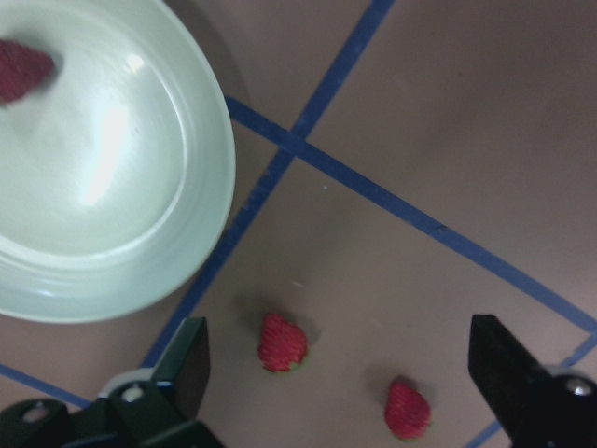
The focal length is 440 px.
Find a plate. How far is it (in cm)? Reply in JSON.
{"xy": [117, 151], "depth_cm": 23.1}
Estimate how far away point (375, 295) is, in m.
0.27
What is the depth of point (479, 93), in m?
0.23
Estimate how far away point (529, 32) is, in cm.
21.4
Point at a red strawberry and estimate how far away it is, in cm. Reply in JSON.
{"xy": [284, 344], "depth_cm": 27.7}
